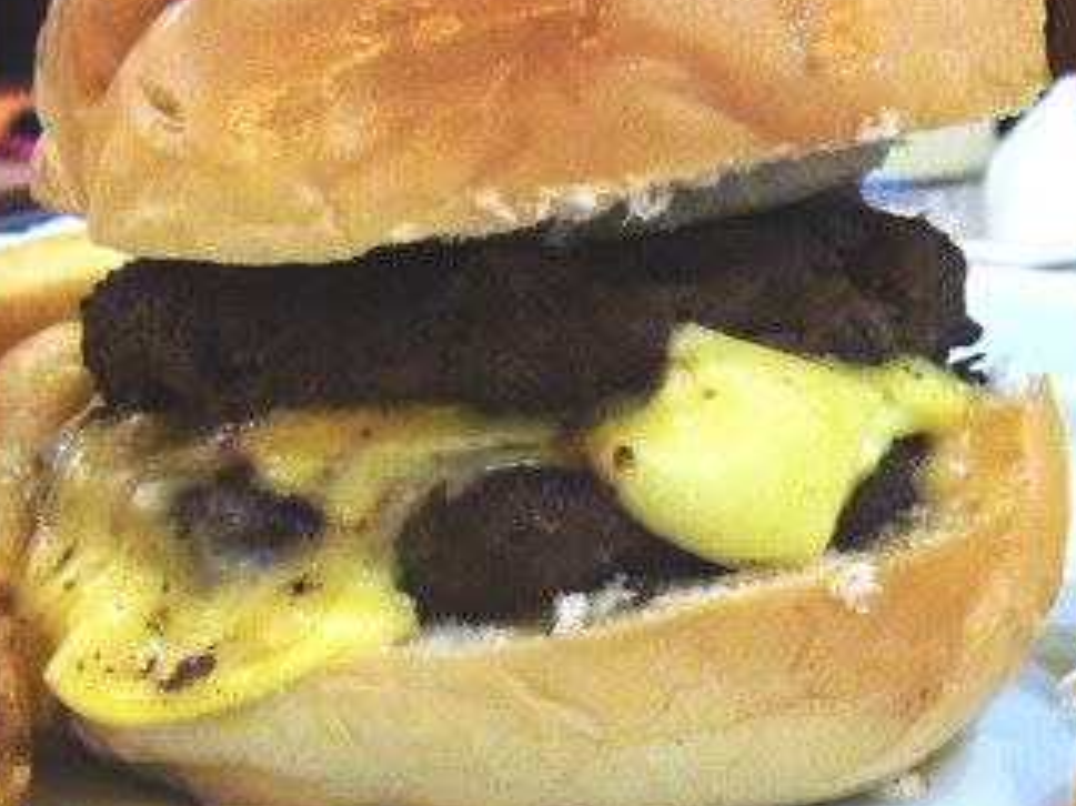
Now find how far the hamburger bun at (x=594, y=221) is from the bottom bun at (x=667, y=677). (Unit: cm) about 5.0cm
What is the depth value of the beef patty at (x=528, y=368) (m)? about 0.427m
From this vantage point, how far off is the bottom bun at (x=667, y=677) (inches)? about 16.7in
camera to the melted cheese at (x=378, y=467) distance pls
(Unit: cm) about 43.1cm
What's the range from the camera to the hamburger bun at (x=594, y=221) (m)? about 0.434m
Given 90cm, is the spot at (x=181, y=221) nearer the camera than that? yes
